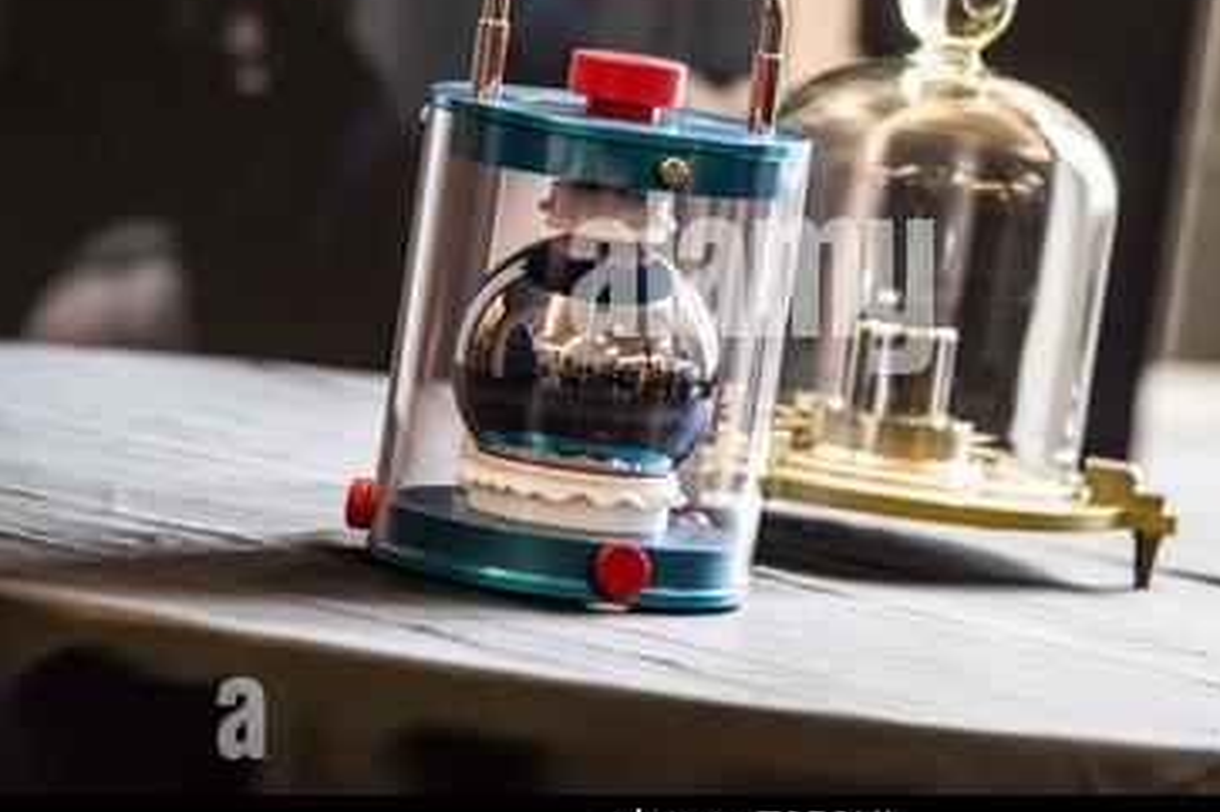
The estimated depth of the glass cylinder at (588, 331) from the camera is 1.57 m.
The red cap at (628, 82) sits 1.57 m from the camera.
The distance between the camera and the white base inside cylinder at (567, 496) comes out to 1.57 m.
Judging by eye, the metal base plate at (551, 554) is 1.55 m from the camera.
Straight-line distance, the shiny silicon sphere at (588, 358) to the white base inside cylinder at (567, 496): 0.05 m.
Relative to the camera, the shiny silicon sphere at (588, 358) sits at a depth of 1.57 m.
